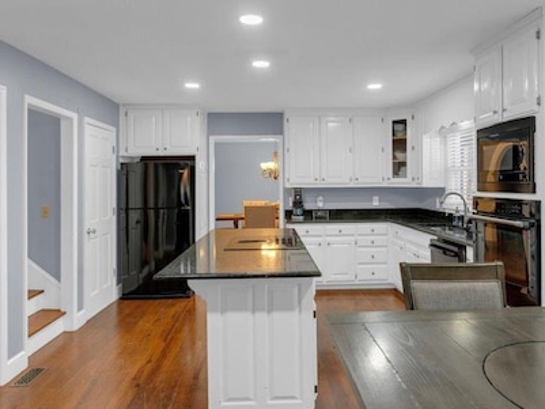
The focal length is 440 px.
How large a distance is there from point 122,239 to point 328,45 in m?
3.38

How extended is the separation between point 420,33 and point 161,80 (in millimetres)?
2453

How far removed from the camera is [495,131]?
3105 mm

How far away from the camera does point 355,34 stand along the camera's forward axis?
9.99 feet

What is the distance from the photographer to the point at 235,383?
242 centimetres

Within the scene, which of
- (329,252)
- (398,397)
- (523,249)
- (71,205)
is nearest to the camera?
(398,397)

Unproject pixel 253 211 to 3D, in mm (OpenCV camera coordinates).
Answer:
(-228, 86, 5427)

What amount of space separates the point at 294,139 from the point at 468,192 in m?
2.24

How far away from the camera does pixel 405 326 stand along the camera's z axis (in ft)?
4.88

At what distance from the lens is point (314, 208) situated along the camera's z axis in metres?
6.13

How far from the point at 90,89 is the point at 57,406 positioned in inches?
124

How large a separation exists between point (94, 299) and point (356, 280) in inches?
121

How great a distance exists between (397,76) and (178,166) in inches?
105

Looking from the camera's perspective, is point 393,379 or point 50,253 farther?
point 50,253

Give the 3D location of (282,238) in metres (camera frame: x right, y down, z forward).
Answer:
(0.08, 0.29, 3.76)

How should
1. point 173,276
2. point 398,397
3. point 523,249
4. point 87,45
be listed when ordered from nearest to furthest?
point 398,397 < point 173,276 < point 523,249 < point 87,45

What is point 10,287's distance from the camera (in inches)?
126

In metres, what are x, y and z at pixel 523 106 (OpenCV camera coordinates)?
(1.60, -0.62, 2.78)

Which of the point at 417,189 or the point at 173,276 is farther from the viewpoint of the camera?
the point at 417,189

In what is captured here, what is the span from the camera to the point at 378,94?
4.97 metres

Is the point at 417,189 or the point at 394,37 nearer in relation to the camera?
the point at 394,37

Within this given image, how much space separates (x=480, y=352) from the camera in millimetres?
1230

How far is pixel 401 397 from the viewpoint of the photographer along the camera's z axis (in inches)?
38.3
